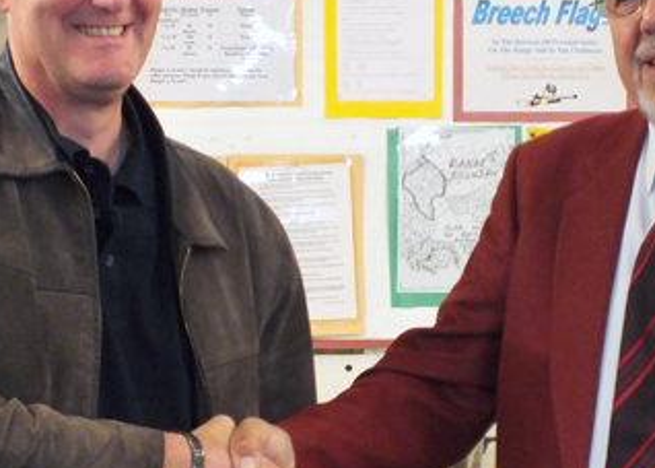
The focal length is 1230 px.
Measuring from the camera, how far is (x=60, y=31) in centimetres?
144

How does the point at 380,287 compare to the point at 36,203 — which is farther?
the point at 380,287

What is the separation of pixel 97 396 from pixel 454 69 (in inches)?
52.1

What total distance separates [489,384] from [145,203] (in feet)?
1.74

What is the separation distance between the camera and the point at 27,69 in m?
1.49

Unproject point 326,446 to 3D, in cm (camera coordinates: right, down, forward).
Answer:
(0, 28, 161)

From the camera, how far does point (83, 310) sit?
1395mm

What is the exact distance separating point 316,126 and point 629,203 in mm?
1072

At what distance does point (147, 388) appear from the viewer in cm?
148

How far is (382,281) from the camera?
252cm

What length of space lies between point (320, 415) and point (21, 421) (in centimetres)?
47

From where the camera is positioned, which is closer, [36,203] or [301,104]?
[36,203]

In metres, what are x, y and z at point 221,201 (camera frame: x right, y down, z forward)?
(-0.14, -0.04, 1.63)

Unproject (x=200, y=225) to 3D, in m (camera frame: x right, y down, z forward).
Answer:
(-0.16, -0.01, 1.53)

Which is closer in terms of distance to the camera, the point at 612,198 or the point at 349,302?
the point at 612,198

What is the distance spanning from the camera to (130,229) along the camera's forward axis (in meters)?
1.51

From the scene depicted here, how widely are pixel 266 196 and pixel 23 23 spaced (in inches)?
42.9

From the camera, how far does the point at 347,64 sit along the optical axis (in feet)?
8.24

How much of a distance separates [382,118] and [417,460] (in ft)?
3.28

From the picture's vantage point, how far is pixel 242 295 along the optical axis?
61.4 inches

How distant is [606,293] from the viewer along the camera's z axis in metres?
1.47
